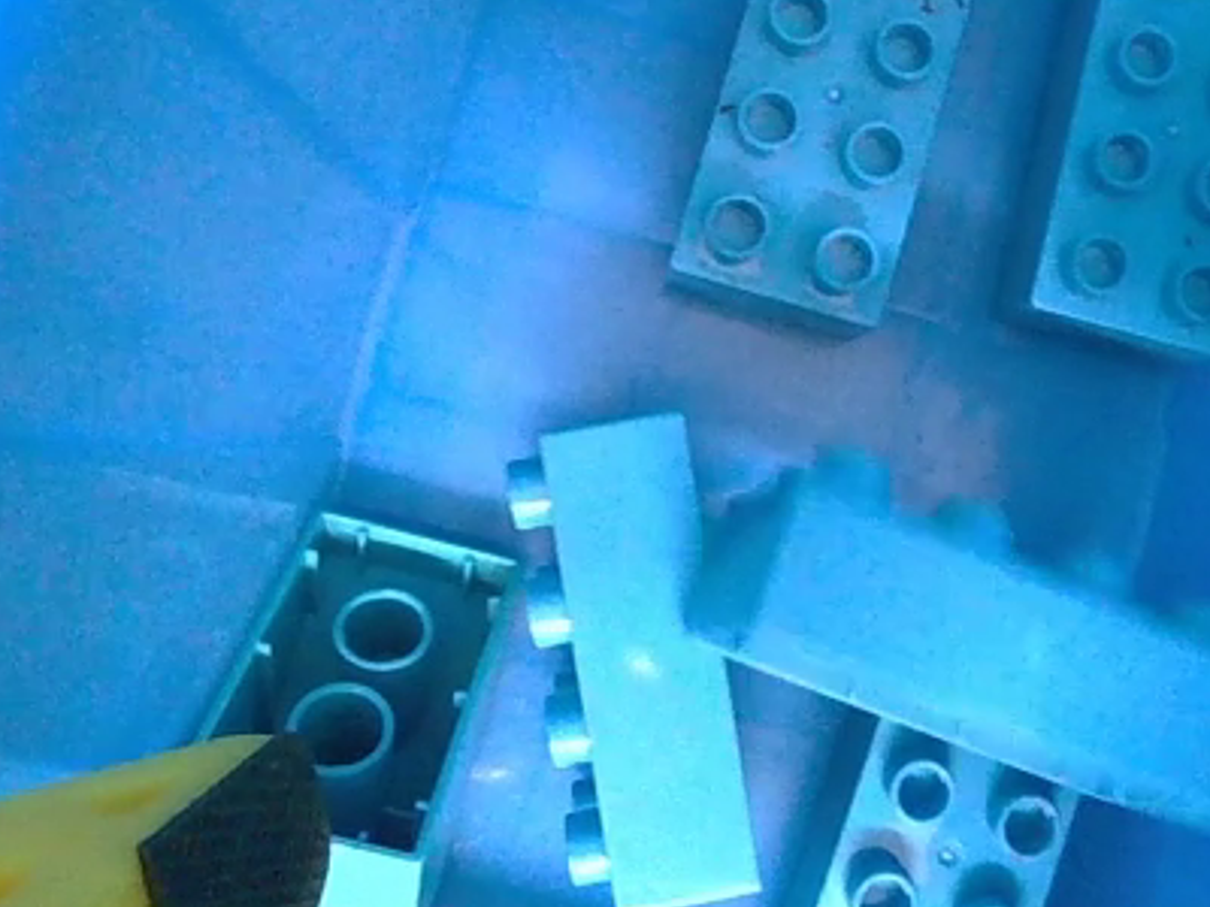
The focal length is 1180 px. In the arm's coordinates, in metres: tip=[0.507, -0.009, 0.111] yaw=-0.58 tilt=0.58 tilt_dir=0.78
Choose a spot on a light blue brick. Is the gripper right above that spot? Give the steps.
Light blue brick: at (905, 621)
Spot straight below the gripper: (723, 677)
Error right in the picture ≈ 0.019 m
Error up in the picture ≈ 0.009 m
Picture right, in the arm's axes = (cos(yaw), sin(yaw)) = (cos(-0.58), sin(-0.58)) = (0.836, -0.548)
Picture up, in the arm's axes = (-sin(yaw), cos(yaw)) = (0.548, 0.836)
Move = error right × picture right + error up × picture up = 0.019 × (0.836, -0.548) + 0.009 × (0.548, 0.836) = (0.021, -0.003) m
Target = tip + move = (0.507, -0.009) + (0.021, -0.003) = (0.528, -0.012) m
Distance to move = √(0.021² + (-0.003)²) = 0.021 m
Lined up (within 0.02 m)? 0.021 ≥ 0.02, so no
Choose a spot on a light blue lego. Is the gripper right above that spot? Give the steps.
Light blue lego: at (860, 1)
Spot straight below the gripper: (723, 677)
Error right in the picture ≈ 0.021 m
Error up in the picture ≈ 0.096 m
Picture right, in the arm's axes = (cos(yaw), sin(yaw)) = (cos(-0.58), sin(-0.58)) = (0.836, -0.548)
Picture up, in the arm's axes = (-sin(yaw), cos(yaw)) = (0.548, 0.836)
Move = error right × picture right + error up × picture up = 0.021 × (0.836, -0.548) + 0.096 × (0.548, 0.836) = (0.070, 0.069) m
Target = tip + move = (0.507, -0.009) + (0.070, 0.069) = (0.577, 0.060) m
Distance to move = √(0.070² + 0.069²) = 0.098 m
Lined up (within 0.02 m)? 0.098 ≥ 0.02, so no
